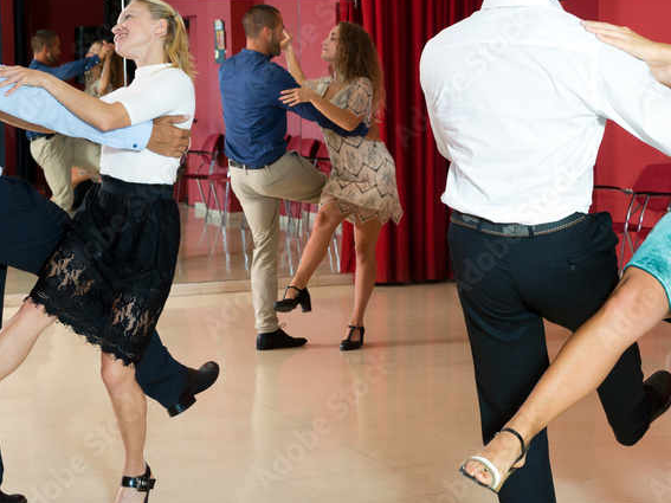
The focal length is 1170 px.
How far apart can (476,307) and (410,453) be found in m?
1.66

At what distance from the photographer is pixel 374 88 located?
233 inches

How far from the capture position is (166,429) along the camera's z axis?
4.53 meters

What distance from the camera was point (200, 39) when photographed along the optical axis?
814 cm

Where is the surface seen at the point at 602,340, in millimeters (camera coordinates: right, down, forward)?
(562, 187, 2441)

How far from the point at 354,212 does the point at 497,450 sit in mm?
3648

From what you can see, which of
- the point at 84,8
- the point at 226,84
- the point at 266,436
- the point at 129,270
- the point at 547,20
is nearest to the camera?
the point at 547,20

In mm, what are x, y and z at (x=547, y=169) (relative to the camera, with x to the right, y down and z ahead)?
(440, -169, 2420)

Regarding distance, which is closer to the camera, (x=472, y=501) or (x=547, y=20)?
(x=547, y=20)

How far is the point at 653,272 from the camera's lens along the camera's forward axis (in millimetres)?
2540

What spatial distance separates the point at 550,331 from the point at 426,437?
2256mm

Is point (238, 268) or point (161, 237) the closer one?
point (161, 237)

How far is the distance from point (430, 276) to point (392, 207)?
8.34 feet

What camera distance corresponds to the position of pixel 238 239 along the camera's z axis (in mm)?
8672

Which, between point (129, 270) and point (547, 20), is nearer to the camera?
point (547, 20)

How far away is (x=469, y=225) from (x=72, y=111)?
1.21 metres

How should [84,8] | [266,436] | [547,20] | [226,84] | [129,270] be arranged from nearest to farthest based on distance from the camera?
1. [547,20]
2. [129,270]
3. [266,436]
4. [226,84]
5. [84,8]

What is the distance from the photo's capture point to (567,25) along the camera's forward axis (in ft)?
7.67

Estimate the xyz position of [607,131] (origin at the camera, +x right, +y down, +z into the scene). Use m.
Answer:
(2.01, -0.88, 8.60)

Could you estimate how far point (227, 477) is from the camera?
12.8 feet

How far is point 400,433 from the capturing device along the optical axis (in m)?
4.41

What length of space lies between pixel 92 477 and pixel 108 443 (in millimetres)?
399

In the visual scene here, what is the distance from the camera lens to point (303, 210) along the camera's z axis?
8743mm
